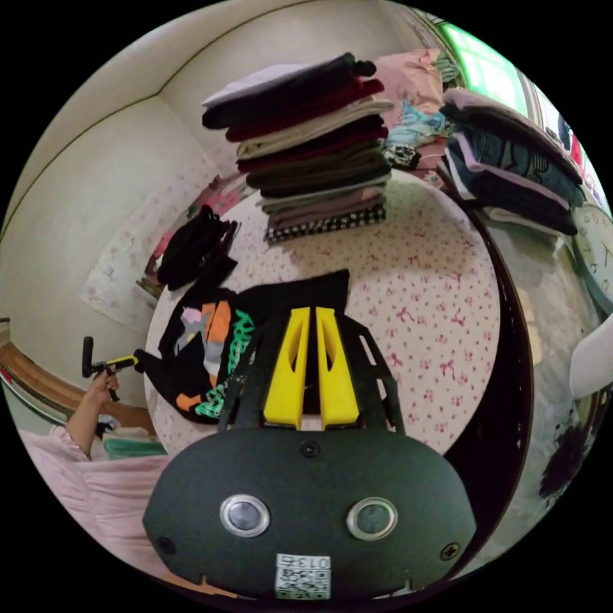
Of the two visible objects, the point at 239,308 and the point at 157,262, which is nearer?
the point at 239,308

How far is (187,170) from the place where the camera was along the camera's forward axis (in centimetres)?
174.9

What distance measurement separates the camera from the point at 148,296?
1.53 metres

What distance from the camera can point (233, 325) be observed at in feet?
1.47

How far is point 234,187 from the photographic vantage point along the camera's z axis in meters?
1.71

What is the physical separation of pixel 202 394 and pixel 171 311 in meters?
0.50

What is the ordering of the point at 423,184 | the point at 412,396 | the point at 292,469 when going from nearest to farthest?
1. the point at 292,469
2. the point at 412,396
3. the point at 423,184

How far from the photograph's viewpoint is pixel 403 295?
32.0cm

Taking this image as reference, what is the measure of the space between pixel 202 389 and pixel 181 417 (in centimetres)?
14.0

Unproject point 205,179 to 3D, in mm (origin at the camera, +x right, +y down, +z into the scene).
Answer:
(-1578, -2036, 2075)

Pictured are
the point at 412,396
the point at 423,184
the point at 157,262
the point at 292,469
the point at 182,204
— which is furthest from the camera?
the point at 182,204

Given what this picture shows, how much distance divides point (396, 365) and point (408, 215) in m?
0.40

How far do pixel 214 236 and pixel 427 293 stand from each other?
741 millimetres

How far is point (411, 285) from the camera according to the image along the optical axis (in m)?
0.32

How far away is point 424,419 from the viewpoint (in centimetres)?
21.2

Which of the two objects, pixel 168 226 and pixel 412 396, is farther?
pixel 168 226

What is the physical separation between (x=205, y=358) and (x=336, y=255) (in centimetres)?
45.2

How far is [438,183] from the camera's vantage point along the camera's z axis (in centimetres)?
51.4

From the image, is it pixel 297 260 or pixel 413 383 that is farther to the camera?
pixel 297 260

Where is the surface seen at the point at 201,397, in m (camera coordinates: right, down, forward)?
(-0.267, 0.219, 0.374)

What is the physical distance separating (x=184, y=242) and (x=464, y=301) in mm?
889

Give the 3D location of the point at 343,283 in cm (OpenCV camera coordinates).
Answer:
(7.9, -6.0, 38.3)

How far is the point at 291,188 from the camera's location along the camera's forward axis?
1.264 ft
